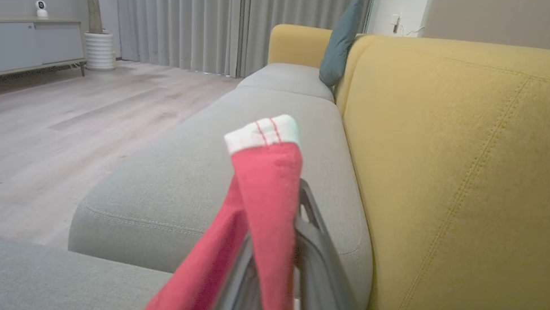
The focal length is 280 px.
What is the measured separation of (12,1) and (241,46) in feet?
6.946

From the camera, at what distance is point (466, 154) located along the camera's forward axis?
0.324m

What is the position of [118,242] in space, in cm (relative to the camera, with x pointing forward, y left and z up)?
(47.0, 26.4, -14.8)

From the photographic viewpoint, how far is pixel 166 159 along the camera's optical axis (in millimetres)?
618

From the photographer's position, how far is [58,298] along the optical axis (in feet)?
0.945

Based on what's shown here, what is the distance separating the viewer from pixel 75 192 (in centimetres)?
106.4

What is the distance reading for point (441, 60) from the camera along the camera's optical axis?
0.477 meters

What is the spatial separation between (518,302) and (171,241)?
1.708 feet

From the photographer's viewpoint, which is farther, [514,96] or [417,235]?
[417,235]

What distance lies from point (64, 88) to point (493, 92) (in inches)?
111.26

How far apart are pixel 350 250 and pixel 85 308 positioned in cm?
37.5

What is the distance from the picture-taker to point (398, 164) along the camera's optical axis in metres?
0.492

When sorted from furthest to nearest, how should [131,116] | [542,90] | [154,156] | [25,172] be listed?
1. [131,116]
2. [25,172]
3. [154,156]
4. [542,90]

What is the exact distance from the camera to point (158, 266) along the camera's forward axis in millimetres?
460

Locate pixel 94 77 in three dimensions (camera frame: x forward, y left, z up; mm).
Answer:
(2775, 1761, 758)

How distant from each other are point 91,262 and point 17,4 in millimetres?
3026

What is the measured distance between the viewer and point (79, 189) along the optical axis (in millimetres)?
1086

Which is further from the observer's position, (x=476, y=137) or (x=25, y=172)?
(x=25, y=172)

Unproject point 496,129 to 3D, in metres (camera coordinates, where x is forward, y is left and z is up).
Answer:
(0.302, -0.249, 0.029)

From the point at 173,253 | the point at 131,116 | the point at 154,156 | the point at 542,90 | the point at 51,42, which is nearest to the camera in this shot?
the point at 542,90

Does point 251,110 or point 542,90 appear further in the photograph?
point 251,110

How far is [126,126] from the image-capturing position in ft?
5.613

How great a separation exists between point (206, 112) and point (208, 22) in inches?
114.06
